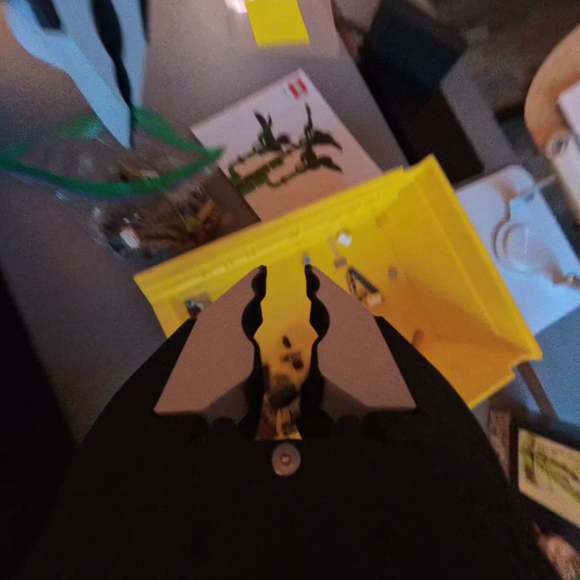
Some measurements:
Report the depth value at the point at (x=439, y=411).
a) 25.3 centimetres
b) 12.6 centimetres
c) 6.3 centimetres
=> c)
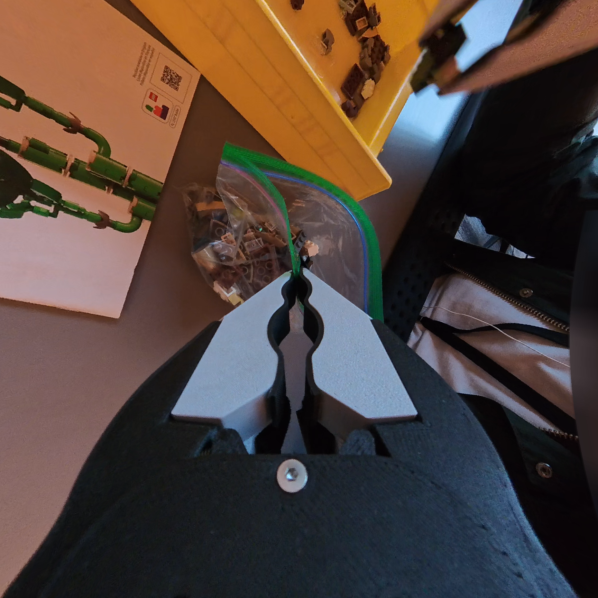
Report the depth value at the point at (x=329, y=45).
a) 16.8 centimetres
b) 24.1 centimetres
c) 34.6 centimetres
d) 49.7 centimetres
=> b)
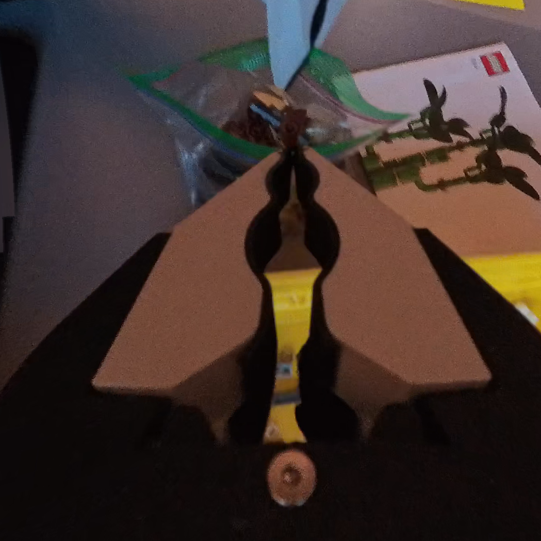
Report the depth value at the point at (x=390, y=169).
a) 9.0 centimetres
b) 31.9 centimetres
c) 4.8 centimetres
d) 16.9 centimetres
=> b)
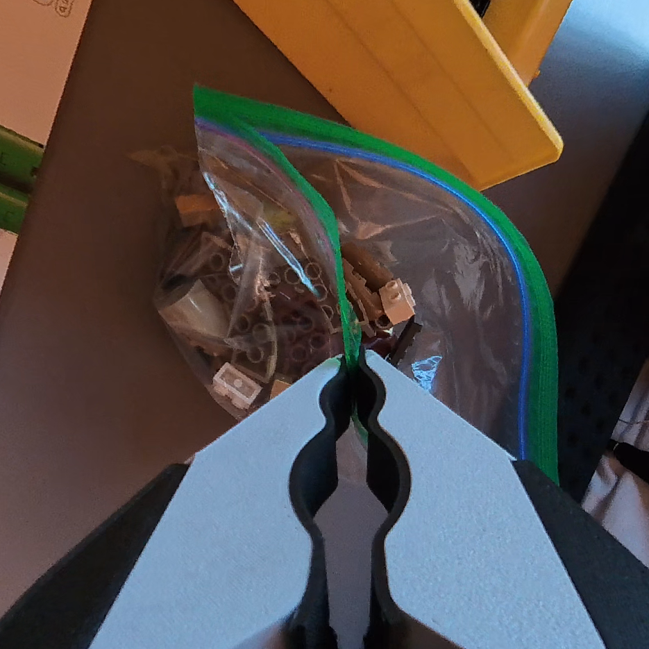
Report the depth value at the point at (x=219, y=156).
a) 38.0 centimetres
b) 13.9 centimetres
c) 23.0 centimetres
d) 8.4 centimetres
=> b)
